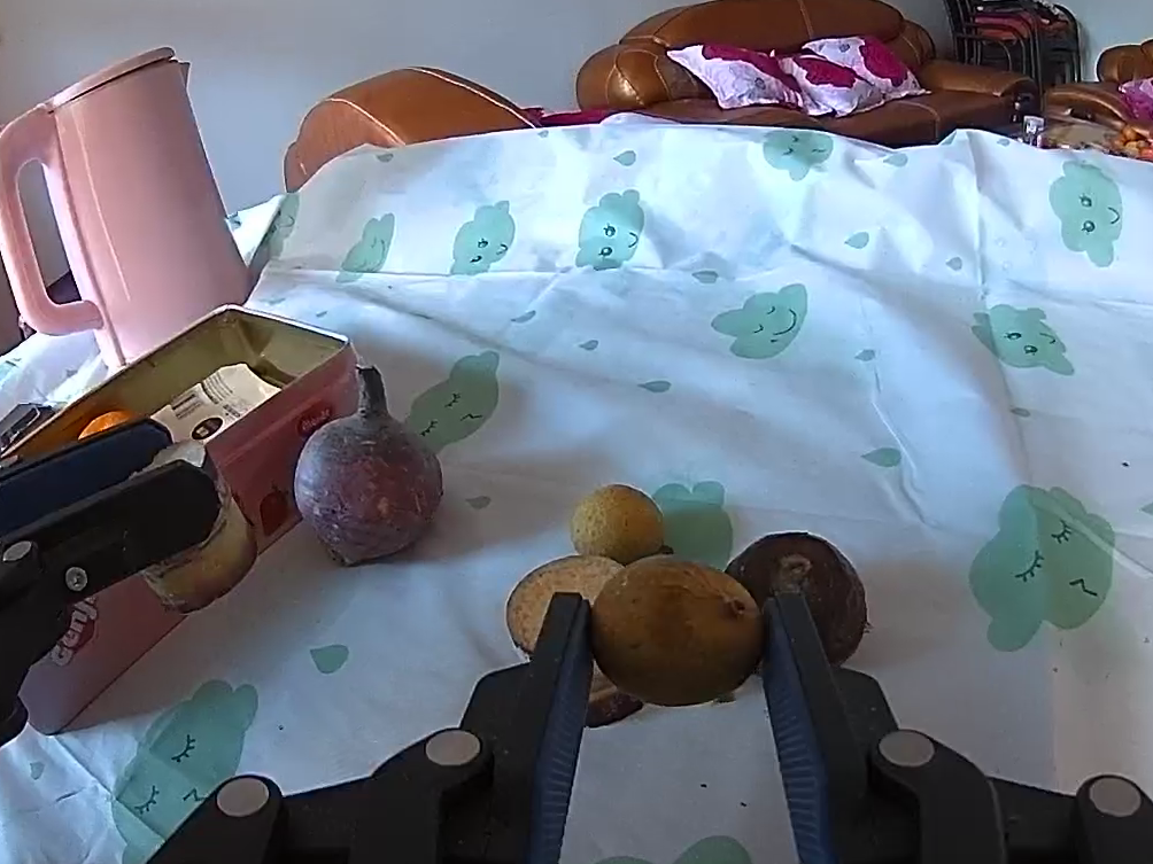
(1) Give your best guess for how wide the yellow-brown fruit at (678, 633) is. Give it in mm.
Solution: 28
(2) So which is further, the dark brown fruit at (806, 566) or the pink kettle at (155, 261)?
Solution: pink kettle
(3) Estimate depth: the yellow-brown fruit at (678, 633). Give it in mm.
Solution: 108
